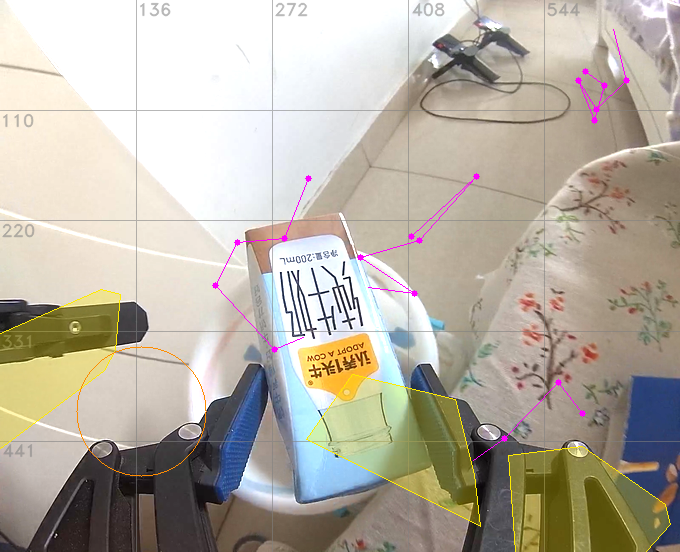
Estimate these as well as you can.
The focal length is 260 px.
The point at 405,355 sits 16 cm from the camera.
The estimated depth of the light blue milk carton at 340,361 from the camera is 10 cm.
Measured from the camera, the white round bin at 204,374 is 19 cm away.
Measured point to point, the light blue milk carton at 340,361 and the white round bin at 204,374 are 15 cm apart.
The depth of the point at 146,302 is 24 cm.
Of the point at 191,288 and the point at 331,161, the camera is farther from the point at 331,161.
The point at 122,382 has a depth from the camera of 22 cm.
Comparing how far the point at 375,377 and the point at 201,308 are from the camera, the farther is the point at 201,308.
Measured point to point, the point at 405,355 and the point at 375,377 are 7 cm apart.
